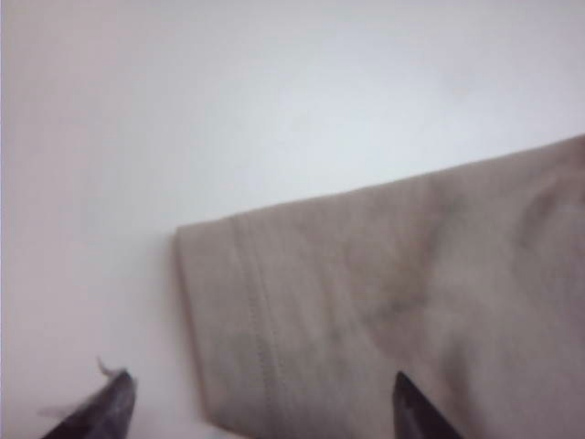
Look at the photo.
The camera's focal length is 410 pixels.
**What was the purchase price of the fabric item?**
The photo cannot show this.

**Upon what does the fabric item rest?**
On a pale, plain surface.

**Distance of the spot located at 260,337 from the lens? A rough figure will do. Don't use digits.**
six inches

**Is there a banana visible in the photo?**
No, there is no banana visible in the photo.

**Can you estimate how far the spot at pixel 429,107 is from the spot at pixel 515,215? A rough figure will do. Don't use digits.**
two inches

